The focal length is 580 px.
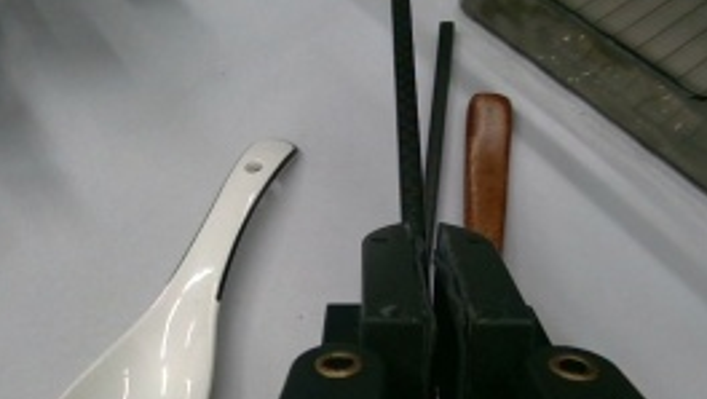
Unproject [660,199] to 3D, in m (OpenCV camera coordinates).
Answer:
(0.102, 0.000, 0.191)

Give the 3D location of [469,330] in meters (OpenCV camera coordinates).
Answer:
(0.014, 0.016, 0.070)

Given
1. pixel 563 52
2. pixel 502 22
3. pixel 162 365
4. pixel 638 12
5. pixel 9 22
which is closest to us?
pixel 162 365

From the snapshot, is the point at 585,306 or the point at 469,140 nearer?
the point at 585,306

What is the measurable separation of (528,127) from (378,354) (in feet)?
0.528

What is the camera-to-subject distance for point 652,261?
0.588 ft

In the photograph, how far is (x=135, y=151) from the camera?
22.9 cm

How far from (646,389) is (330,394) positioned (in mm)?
133

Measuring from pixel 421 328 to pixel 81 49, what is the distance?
249 millimetres

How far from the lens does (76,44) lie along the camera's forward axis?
269 millimetres

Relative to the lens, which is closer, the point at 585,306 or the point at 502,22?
the point at 585,306

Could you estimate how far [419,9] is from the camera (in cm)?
25.5

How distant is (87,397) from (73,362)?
2.5 cm

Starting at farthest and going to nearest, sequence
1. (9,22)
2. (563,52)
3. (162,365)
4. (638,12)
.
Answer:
(9,22), (563,52), (638,12), (162,365)

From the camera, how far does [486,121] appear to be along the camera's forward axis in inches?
8.15

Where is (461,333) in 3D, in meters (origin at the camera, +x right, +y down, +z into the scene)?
(0.014, 0.017, 0.073)

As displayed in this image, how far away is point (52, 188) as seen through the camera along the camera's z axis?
0.224 m

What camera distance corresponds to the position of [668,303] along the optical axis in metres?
0.171

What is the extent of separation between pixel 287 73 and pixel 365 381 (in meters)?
0.195

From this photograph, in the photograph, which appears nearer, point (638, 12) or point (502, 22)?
point (638, 12)

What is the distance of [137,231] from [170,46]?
0.309 feet

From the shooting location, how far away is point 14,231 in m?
0.215

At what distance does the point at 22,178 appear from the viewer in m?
0.229
